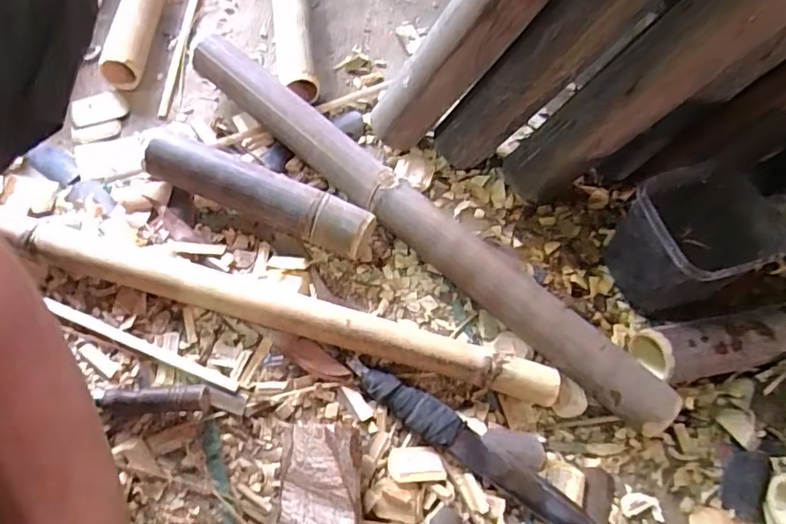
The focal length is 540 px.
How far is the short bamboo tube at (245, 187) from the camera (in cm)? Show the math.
Edge pixels: (144, 149), (368, 240)
Actual span ≈ 27.5 cm
Span in the image = √((368 - 144)² + (240 - 149)²) = 242 px
Distance from the camera = focal length × actual span / span in the image = 540 × 27.5 / 242 = 61.4 cm
